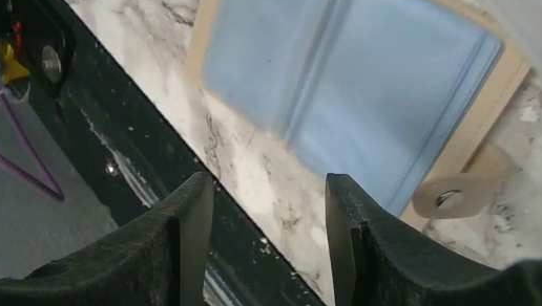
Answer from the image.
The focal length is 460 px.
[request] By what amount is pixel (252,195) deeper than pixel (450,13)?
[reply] Approximately 11 centimetres.
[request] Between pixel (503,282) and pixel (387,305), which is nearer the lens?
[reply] Pixel (503,282).
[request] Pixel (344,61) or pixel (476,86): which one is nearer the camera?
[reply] Pixel (476,86).
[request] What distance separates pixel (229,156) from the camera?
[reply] Approximately 28 centimetres.
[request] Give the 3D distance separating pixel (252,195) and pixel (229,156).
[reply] Approximately 3 centimetres.
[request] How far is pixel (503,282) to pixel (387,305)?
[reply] Approximately 3 centimetres.
